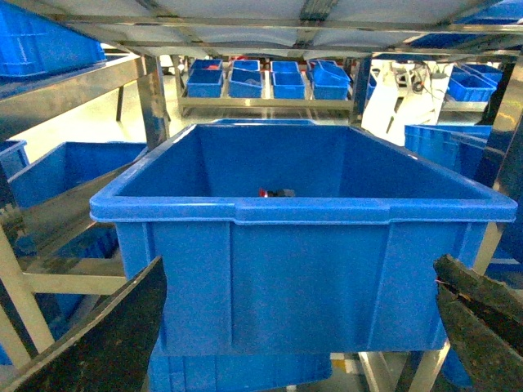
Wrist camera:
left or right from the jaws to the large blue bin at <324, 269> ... right
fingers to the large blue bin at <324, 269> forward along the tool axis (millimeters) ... 147
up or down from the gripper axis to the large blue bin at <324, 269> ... down
